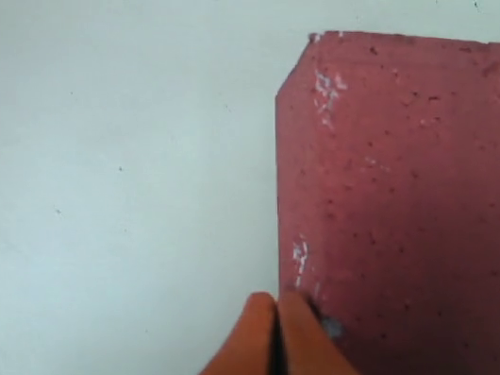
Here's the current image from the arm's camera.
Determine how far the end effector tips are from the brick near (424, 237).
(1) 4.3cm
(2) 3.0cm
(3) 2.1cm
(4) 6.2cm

(1) 4.3cm

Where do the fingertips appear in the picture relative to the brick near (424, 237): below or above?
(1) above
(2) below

(2) below

